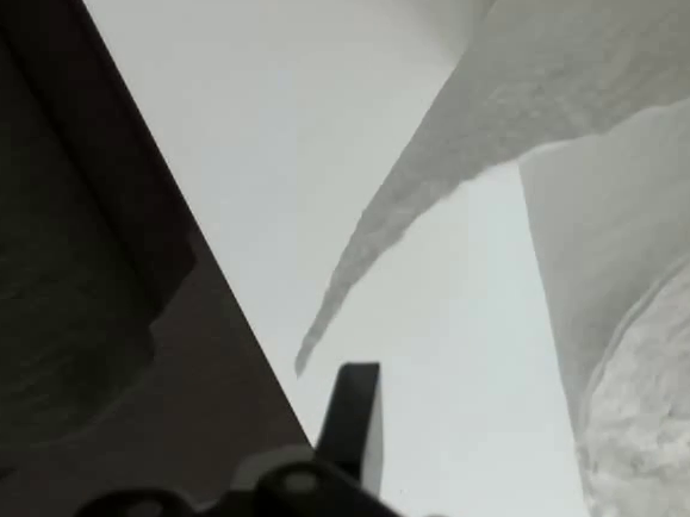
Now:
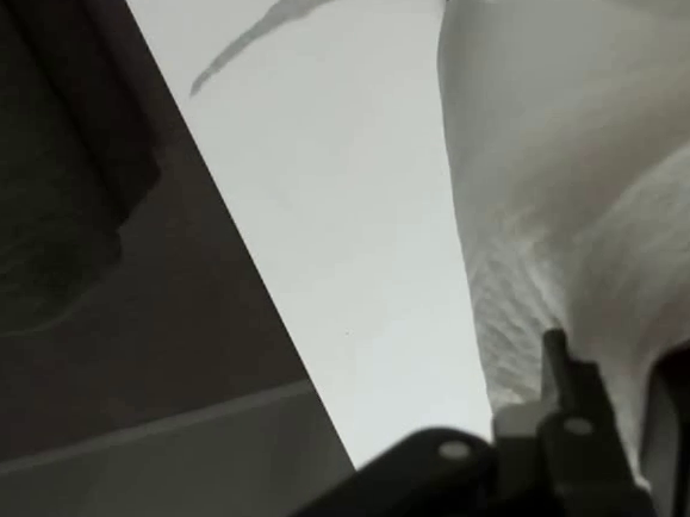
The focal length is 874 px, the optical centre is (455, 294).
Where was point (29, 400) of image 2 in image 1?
[60, 487]
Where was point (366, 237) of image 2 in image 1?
[424, 393]
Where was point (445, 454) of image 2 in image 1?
on the gripper
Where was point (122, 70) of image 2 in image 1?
[157, 157]
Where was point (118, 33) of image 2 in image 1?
hidden
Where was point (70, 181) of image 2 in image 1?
[101, 284]
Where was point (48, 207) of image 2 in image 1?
[77, 314]
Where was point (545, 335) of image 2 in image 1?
moved
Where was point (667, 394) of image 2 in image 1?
on the gripper
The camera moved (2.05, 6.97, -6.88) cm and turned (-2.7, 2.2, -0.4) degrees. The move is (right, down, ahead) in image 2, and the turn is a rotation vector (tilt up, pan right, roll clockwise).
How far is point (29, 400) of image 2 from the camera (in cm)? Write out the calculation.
Match in image 1: (60, 487)
Lens distortion: small
Corrected for the turn = (60, 487) rotated by (2.7, -2.2, 0.4) degrees = (22, 444)
Disparity in y = 444 - 400 = 44 px
Pixels from centre = 444 - 294 = 150 px
Depth = (focal length * move down - pixels from centre * move ahead) / disparity = (874 * 6.97 - 150 * (-6.88)) / 44 = (6091.78 - (-1032)) / 44 = 7123.78 / 44 = 161.9 cm
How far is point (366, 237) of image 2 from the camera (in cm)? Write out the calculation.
Match in image 1: (424, 393)
Lens distortion: small
Corrected for the turn = (424, 393) rotated by (2.7, -2.2, 0.4) degrees = (390, 351)
Disparity in y = 351 - 237 = 114 px
Pixels from centre = 351 - 294 = 57 px
Depth = (focal length * move down - pixels from centre * move ahead) / disparity = (874 * 6.97 - 57 * (-6.88)) / 114 = (6091.78 - (-392.16)) / 114 = 6483.94 / 114 = 56.9 cm
